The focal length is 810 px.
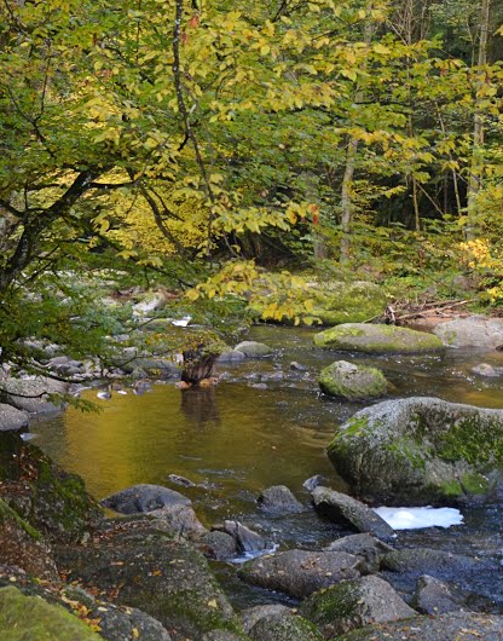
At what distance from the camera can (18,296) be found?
7116mm

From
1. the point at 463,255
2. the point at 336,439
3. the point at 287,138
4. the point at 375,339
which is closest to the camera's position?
the point at 287,138

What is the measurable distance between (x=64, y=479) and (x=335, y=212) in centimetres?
422

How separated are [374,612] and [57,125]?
184 inches

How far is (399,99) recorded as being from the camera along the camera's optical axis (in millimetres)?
6042

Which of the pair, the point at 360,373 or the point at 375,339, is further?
the point at 375,339

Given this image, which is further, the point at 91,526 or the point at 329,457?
the point at 329,457

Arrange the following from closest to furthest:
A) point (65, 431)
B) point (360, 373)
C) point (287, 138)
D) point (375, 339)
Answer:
point (287, 138) < point (65, 431) < point (360, 373) < point (375, 339)

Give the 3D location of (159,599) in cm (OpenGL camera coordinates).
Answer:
(-68, -201, -605)

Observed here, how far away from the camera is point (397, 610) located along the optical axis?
7.03 metres

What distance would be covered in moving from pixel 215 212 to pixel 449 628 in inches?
135

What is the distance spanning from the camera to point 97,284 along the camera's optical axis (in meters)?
8.95

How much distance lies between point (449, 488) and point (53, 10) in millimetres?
7754

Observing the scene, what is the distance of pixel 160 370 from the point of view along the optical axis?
1725 centimetres

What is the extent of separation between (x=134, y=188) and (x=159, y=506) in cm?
513

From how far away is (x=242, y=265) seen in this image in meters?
4.63

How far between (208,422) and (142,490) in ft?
12.8

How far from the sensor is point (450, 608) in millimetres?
7808

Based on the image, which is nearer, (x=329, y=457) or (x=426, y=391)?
(x=329, y=457)

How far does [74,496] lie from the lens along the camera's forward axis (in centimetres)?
857

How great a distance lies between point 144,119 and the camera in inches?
199

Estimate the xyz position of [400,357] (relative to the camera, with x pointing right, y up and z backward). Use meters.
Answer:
(3.48, -0.83, -19.60)

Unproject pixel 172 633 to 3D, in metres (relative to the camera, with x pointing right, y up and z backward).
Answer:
(-0.55, -2.12, -5.70)
